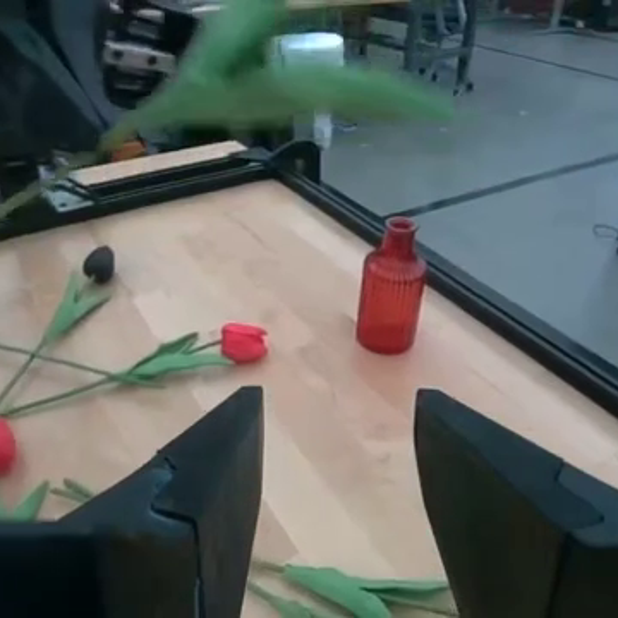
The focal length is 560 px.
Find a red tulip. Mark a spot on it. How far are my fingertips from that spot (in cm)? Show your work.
Where the fingertips would meet: at (345, 406), depth ≈ 10.9 cm
Red tulip: at (244, 349), depth ≈ 51.7 cm
Forward = object depth − fingertip depth = 51.7 − 10.9 = 40.8 cm
Right of the fingertips ≈ -5.4 cm
Down from the fingertips ≈ 1.6 cm
Distance = √(forward² + right² + down²) = √(40.8² + (-5.4)² + 1.6²) = 41.2 cm
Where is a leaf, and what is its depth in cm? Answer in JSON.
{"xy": [328, 582], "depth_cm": 35.2}
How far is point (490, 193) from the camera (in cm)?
288.9
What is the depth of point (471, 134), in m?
3.613
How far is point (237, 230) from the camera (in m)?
0.741
